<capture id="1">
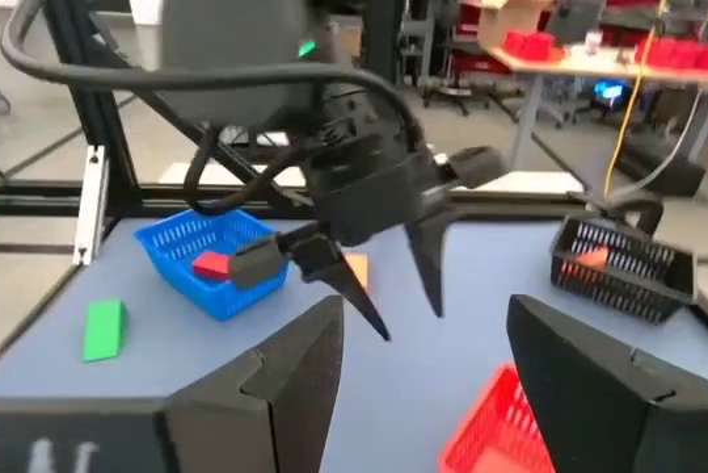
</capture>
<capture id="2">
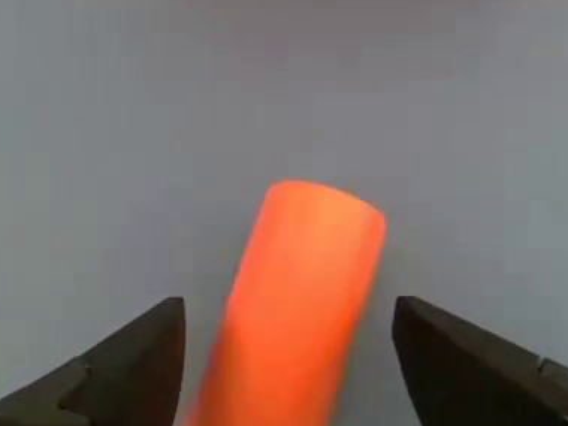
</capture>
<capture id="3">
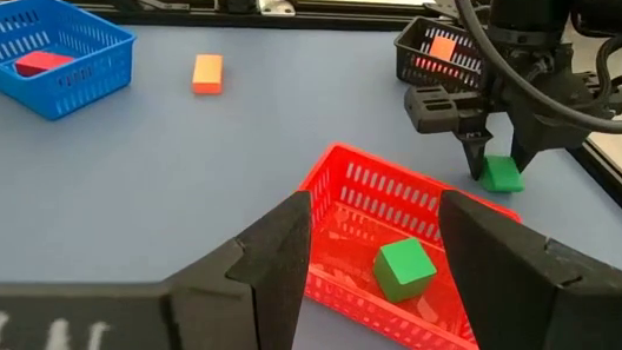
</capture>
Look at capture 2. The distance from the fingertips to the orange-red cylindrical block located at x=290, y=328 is 1.2 centimeters.
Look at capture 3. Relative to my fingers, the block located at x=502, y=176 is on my right.
